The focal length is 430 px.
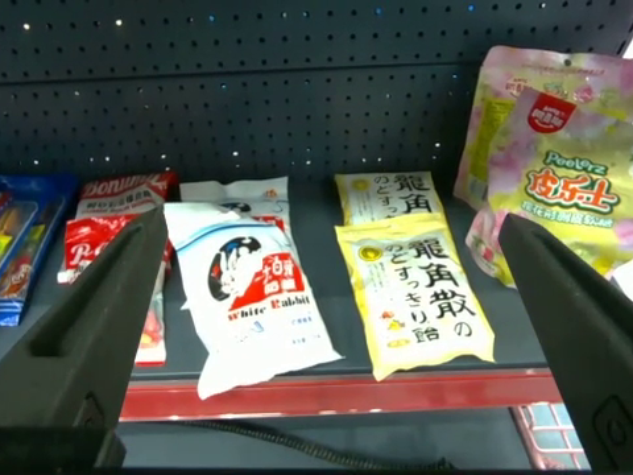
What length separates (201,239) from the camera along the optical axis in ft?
1.419

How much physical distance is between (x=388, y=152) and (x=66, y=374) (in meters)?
0.534

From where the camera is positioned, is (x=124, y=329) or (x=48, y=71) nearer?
(x=124, y=329)

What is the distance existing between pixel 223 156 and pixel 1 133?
26.7cm

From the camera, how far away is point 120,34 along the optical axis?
0.444m

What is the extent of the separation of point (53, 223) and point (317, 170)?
33.8 centimetres

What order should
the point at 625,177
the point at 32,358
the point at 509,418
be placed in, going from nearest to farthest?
the point at 32,358 < the point at 625,177 < the point at 509,418

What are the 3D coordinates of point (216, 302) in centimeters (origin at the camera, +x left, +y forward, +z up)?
(9.9, 42.7, -6.5)

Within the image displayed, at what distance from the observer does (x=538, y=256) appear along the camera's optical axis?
110mm

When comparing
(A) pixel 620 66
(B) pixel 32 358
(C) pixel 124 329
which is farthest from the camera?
(A) pixel 620 66

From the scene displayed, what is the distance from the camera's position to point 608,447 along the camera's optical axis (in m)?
0.083

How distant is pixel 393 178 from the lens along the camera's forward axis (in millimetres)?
570

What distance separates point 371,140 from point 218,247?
0.815 ft

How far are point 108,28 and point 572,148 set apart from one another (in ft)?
1.531

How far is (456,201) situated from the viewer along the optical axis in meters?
0.574

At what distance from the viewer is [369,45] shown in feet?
1.543

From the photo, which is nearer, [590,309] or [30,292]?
[590,309]

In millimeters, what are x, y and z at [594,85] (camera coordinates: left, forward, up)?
(-289, 460, 159)

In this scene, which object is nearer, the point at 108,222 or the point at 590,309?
the point at 590,309

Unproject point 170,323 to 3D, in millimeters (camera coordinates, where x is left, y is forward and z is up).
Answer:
(150, 440, -89)

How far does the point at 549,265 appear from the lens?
10.6 cm

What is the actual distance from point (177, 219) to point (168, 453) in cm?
47.4

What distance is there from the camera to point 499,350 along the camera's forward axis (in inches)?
17.00
